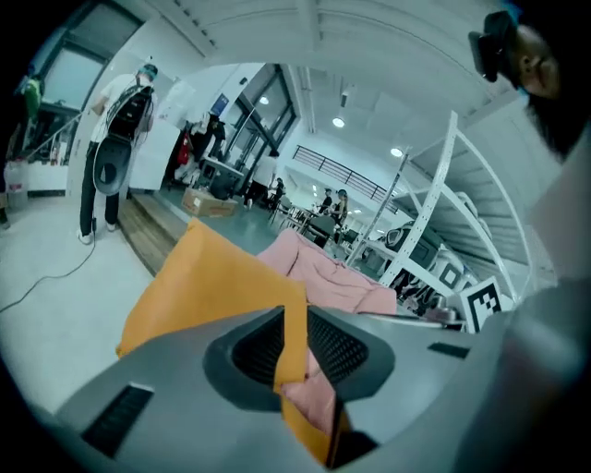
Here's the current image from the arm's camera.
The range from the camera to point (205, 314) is 9.4 inches.
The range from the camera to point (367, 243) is 39.4 inches.
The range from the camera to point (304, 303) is 17.0 inches.
